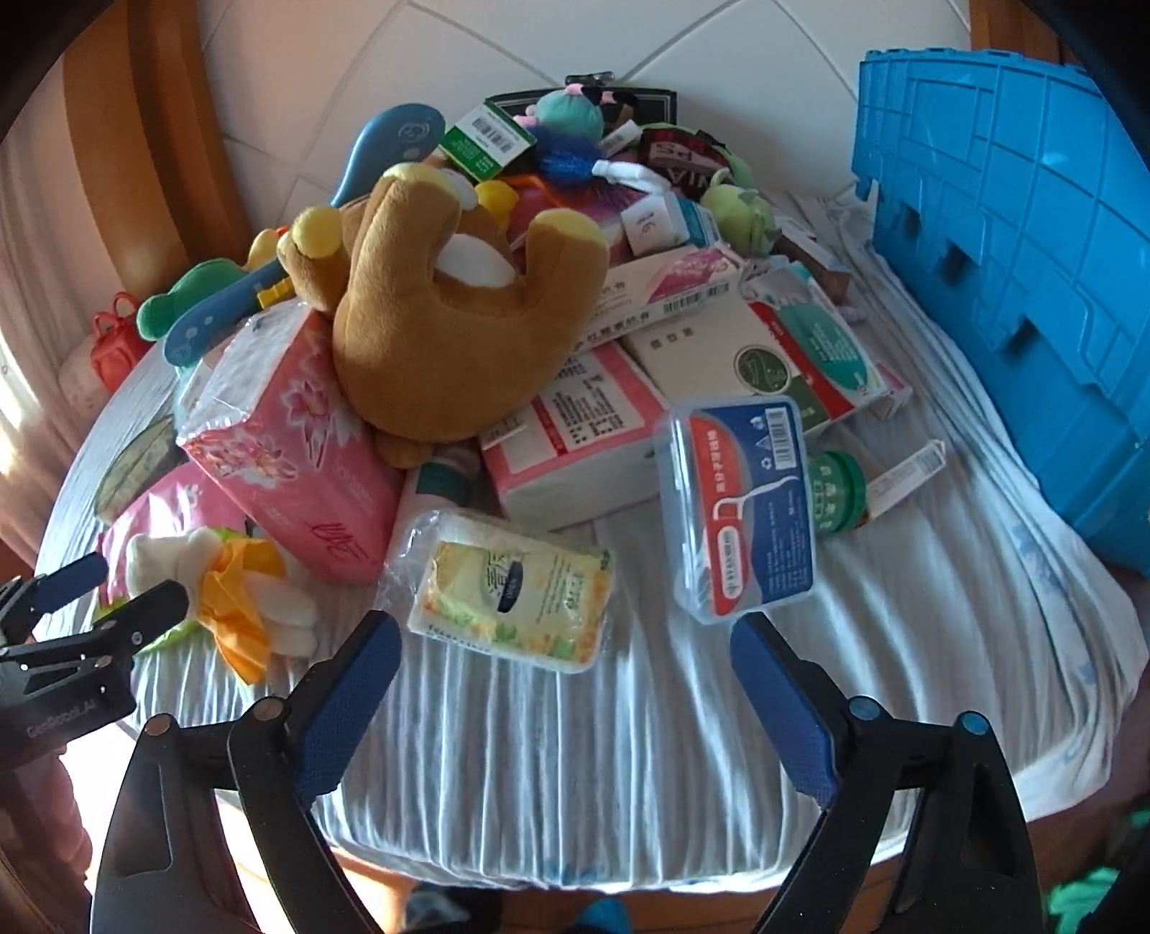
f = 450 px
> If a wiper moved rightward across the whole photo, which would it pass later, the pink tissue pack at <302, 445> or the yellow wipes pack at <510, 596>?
the yellow wipes pack
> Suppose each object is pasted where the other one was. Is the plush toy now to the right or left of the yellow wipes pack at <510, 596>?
right
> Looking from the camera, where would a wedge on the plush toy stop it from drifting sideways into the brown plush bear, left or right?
right
